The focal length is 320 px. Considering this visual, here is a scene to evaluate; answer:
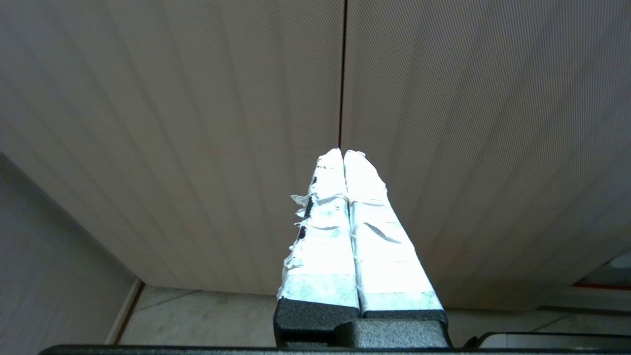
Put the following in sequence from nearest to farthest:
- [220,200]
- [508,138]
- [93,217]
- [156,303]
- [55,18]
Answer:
[55,18]
[508,138]
[220,200]
[93,217]
[156,303]

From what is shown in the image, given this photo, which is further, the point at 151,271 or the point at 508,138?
the point at 151,271

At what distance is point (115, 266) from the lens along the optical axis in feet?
2.268

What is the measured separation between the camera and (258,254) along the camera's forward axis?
1.836 ft

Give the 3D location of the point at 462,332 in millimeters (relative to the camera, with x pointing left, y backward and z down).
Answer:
(-322, -701, 331)

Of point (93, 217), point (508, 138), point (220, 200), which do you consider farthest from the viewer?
point (93, 217)

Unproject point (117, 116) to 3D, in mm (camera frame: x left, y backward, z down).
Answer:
(212, -338, -70)

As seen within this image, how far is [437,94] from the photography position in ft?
0.934

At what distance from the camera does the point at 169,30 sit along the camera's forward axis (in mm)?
259

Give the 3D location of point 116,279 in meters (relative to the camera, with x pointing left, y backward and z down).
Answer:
(0.439, -0.699, 0.214)

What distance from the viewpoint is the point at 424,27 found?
0.240 m

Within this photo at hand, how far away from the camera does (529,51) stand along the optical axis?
9.78 inches

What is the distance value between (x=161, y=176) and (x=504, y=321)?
75.9 cm

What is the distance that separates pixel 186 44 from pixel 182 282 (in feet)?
1.905

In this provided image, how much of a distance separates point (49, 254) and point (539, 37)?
0.719m

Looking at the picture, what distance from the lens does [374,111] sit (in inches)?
11.93

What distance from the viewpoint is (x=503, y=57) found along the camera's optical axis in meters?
0.253

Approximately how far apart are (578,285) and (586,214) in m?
0.354

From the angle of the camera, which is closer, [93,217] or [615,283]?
[93,217]

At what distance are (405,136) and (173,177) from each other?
290 mm

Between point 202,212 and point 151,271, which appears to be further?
point 151,271

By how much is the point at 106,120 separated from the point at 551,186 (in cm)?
50.4

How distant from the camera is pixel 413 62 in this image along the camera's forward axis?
0.263 meters
